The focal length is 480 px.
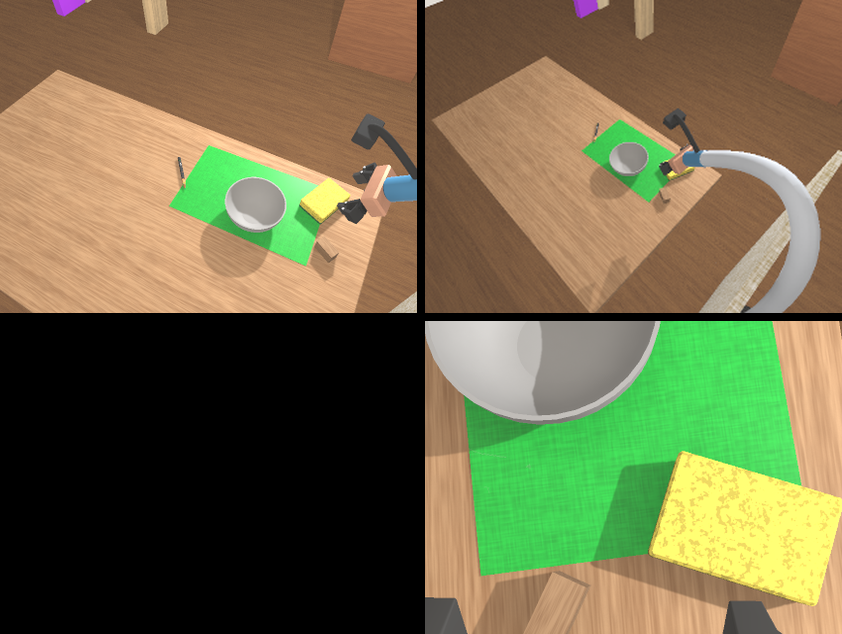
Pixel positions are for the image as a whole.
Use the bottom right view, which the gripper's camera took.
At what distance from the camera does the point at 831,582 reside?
319mm

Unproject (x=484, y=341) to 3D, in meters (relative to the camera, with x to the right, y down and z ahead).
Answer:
(-0.104, -0.094, 0.333)

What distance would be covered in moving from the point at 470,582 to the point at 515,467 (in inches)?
3.35

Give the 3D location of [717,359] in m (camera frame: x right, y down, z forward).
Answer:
(0.060, -0.084, 0.345)

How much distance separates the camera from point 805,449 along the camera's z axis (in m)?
0.335

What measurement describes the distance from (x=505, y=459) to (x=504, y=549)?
0.063m

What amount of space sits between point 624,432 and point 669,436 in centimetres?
3.1

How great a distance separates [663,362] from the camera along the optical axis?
1.130ft

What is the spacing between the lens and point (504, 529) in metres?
0.324

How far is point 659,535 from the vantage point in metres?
0.295

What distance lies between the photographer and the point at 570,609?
0.288 meters

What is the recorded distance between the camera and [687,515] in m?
0.297

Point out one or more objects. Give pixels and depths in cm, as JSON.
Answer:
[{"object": "bowl", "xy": [542, 335], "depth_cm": 34.4}, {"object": "block", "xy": [554, 613], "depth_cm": 28.7}, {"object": "sponge", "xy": [746, 528], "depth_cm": 29.5}]

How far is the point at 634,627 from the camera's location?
31.4 centimetres
